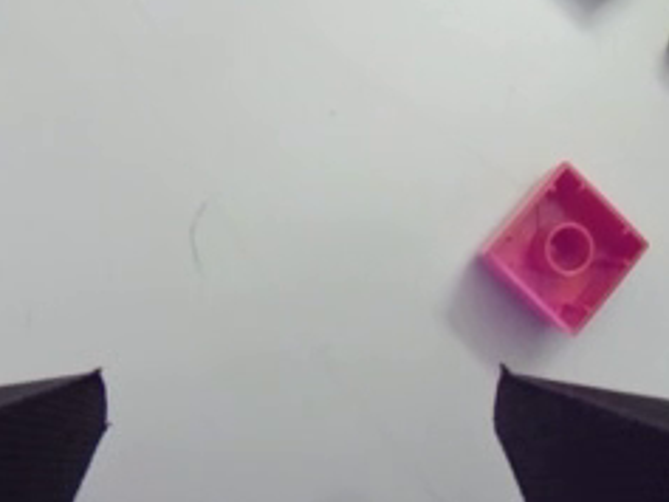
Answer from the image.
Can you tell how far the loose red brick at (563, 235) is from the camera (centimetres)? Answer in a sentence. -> The depth is 15.8 cm.
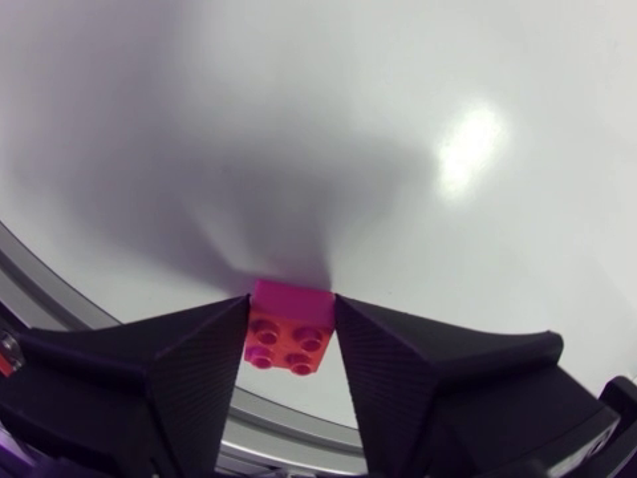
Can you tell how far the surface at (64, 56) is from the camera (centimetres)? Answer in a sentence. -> The depth is 6.7 cm.
